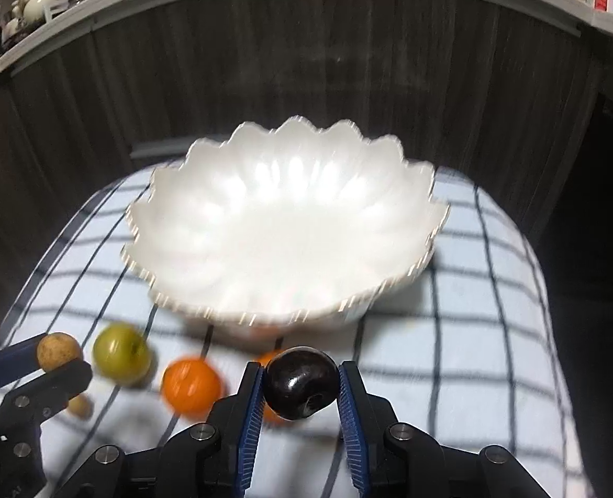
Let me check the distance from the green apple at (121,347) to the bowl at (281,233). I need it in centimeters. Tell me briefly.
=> Straight line: 18.6 cm.
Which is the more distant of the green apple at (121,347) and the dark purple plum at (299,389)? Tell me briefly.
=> That would be the green apple.
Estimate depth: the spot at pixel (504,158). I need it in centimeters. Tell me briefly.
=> Roughly 55.5 cm from the viewpoint.
